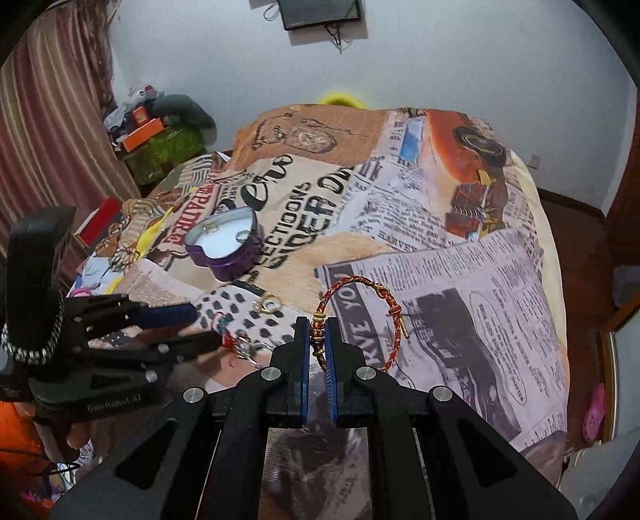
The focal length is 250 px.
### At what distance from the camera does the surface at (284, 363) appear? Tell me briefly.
Roughly 8.6 cm from the viewpoint.

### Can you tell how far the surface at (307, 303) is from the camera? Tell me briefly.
It's roughly 21.0 cm from the lens.

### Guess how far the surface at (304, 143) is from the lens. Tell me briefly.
The surface at (304, 143) sits about 53.3 cm away.

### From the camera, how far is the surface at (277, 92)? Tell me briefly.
Estimated at 118.9 cm.

